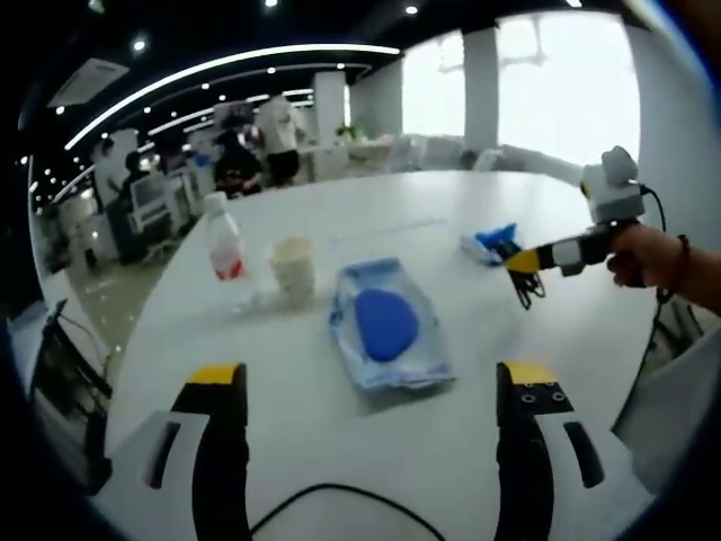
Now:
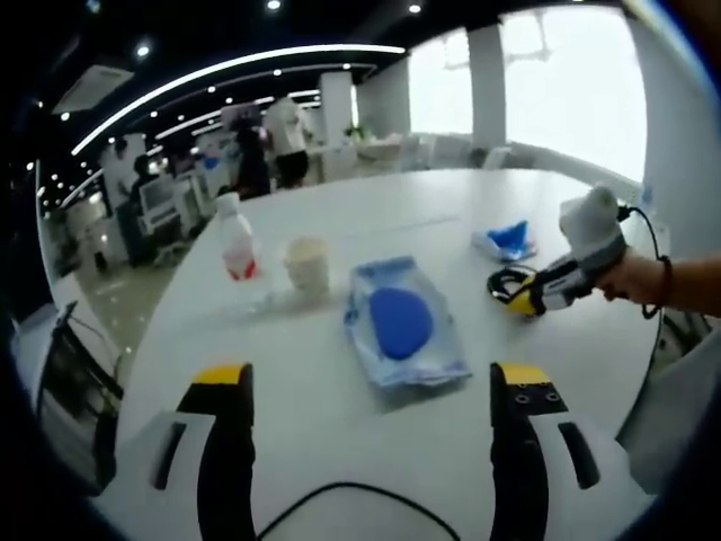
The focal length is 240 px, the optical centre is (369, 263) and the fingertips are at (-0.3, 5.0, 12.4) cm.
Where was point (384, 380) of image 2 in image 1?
[367, 382]
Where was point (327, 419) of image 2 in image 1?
[311, 421]
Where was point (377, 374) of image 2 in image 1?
[361, 376]
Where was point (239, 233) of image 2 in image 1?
[226, 233]
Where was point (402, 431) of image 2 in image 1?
[386, 433]
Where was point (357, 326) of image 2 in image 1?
[342, 327]
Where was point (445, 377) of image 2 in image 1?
[429, 380]
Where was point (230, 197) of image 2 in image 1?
[218, 197]
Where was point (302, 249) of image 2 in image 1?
[289, 250]
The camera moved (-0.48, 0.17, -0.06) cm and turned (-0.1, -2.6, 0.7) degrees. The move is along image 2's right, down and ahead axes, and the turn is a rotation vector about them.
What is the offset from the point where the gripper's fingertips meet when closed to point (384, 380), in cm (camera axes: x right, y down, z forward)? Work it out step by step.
Same point in image 1: (367, 382)
Lens distortion: small
Without the rotation = (367, 382) rotated by (0.1, 2.6, -0.7) degrees = (379, 382)
Shift in x = 379 − 384 = -5 px, too small to triangulate
Depth by eye ≈ 21.2 cm
Right of the camera ≈ 1.4 cm
Down from the camera ≈ 11.3 cm
From the fingertips = (right, down, depth) − fingertips = (1.4, 11.3, 21.2) − (-0.3, 5.0, 12.4) = (1.7, 6.3, 8.8) cm
Between the fingers? no
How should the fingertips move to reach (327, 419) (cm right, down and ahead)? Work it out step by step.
Same point in image 1: (311, 421)
Lens distortion: too large to triangulate
Depth by eye ≈ 19.3 cm
Right of the camera ≈ -4.1 cm
Down from the camera ≈ 15.0 cm
From the fingertips = (right, down, depth) − fingertips = (-4.1, 15.0, 19.3) − (-0.3, 5.0, 12.4) = (-3.8, 10.0, 6.9) cm
Between the fingers? no
